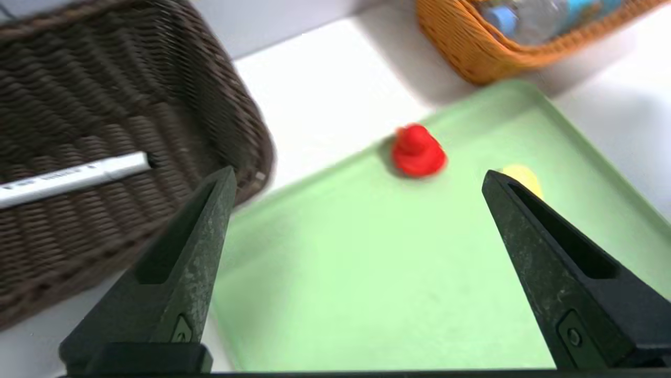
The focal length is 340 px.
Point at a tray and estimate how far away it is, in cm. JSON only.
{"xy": [367, 294], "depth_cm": 27.9}
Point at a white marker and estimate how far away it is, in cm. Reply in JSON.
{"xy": [74, 177], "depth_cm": 27.1}
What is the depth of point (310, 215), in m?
0.31
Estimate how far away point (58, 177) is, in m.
0.27
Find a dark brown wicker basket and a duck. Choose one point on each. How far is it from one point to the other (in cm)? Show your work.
Dark brown wicker basket: at (105, 94), depth ≈ 28.9 cm
Duck: at (417, 151), depth ≈ 30.1 cm
Difference across the image ≈ 27.6 cm
Depth difference = 30.1 − 28.9 = 1.2 cm
Distance = √(difference across the image² + depth difference²) = √(27.6² + 1.2²) = 27.6 cm
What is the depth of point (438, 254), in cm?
29.4
